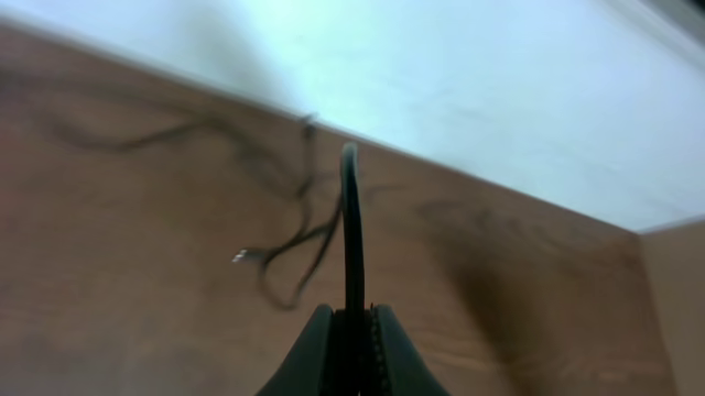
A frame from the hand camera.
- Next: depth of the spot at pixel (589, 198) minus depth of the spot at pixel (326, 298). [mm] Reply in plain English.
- I'd say 275 millimetres.
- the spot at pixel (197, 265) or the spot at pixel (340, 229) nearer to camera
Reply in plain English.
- The spot at pixel (197, 265) is nearer the lens.
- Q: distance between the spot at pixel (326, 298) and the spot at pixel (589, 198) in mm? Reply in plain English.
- About 627 millimetres apart.
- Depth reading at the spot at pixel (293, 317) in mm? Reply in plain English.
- Maybe 463 millimetres.
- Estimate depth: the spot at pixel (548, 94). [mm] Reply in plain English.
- About 482 millimetres from the camera.
